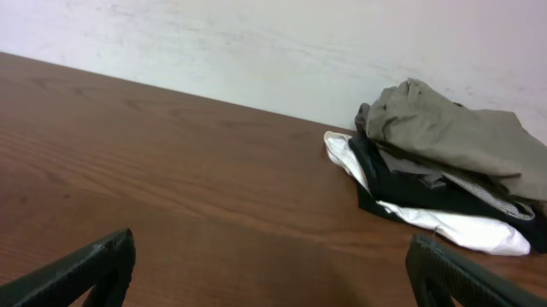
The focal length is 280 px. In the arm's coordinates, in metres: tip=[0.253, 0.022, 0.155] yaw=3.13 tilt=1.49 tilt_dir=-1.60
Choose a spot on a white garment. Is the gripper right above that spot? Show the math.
White garment: at (481, 234)
Spot straight below the gripper: below the picture
Gap right in the picture ≈ 0.287 m
Gap up in the picture ≈ 0.187 m
Picture right, in the arm's axes = (cos(yaw), sin(yaw)) = (cos(3.13), sin(3.13)) = (-1.000, 0.012)
Picture up, in the arm's axes = (-sin(yaw), cos(yaw)) = (-0.012, -1.000)
Move = gap right · picture right + gap up · picture up = 0.287 · (-1.000, 0.012) + 0.187 · (-0.012, -1.000) = (-0.289, -0.184) m
Goal = tip + move = (0.253, 0.022) + (-0.289, -0.184) = (-0.036, -0.162) m
Distance to move = √((-0.289)² + (-0.184)²) = 0.343 m
Lined up (within 0.02 m)? 0.343 ≥ 0.02, so no
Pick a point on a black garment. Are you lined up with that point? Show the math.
Black garment: at (396, 188)
Spot straight below the gripper: below the picture
Gap right in the picture ≈ 0.178 m
Gap up in the picture ≈ 0.225 m
Picture right, in the arm's axes = (cos(yaw), sin(yaw)) = (cos(3.13), sin(3.13)) = (-1.000, 0.012)
Picture up, in the arm's axes = (-sin(yaw), cos(yaw)) = (-0.012, -1.000)
Move = gap right · picture right + gap up · picture up = 0.178 · (-1.000, 0.012) + 0.225 · (-0.012, -1.000) = (-0.181, -0.223) m
Goal = tip + move = (0.253, 0.022) + (-0.181, -0.223) = (0.072, -0.201) m
Distance to move = √((-0.181)² + (-0.223)²) = 0.287 m
Lined up (within 0.02 m)? 0.287 ≥ 0.02, so no
